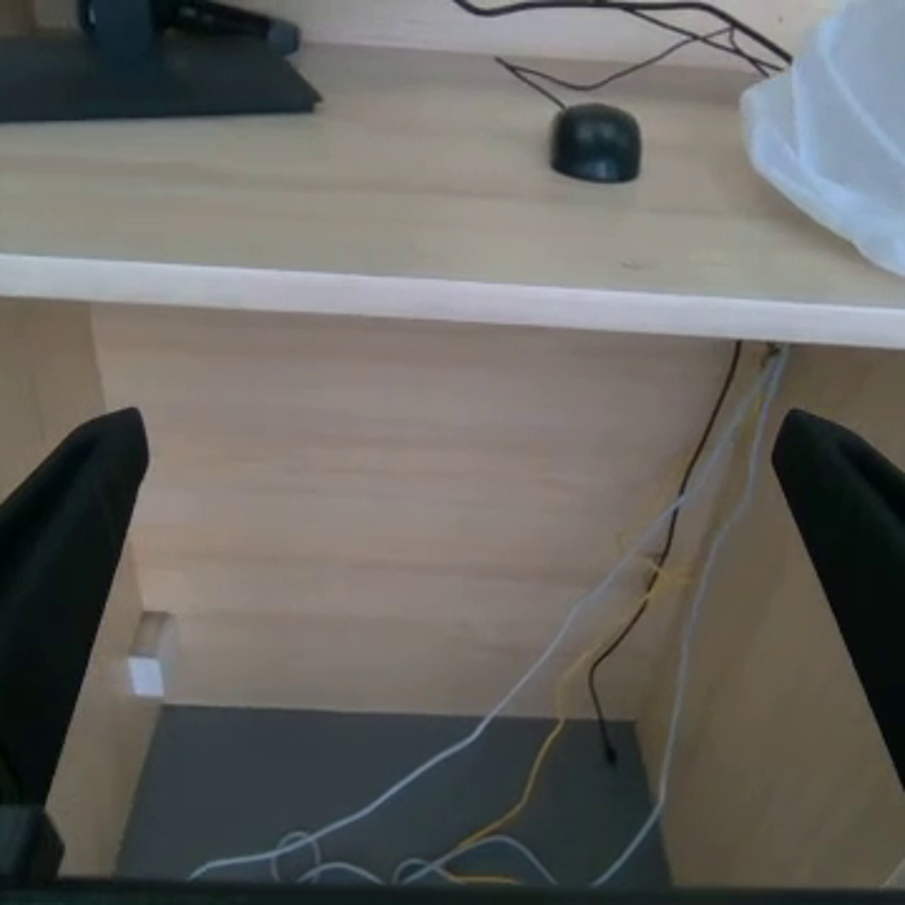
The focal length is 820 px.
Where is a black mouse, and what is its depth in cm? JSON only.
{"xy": [594, 129], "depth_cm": 47.5}
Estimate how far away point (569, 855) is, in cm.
115.9
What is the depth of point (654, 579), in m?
1.128
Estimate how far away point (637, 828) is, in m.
1.185
